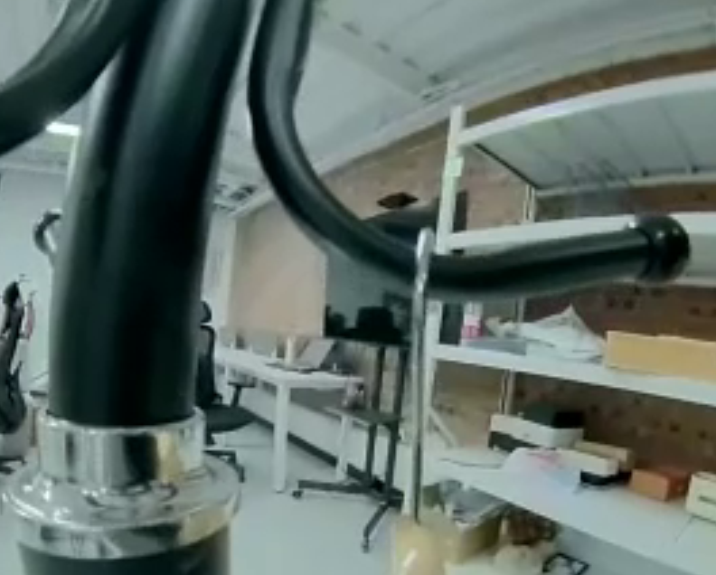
Report the depth value at pixel [391, 80]. Answer in metres. Round it.
Answer: 2.7m
Is it the case that pixel [229, 269] lies farther from the camera than pixel [381, 55]?
Answer: Yep
Distance of pixel [587, 410] from the lens, in metres? Round it.
Answer: 1.6m
Pixel [587, 410] and pixel [391, 221]: distance, in metres? Round it.
Answer: 1.4m
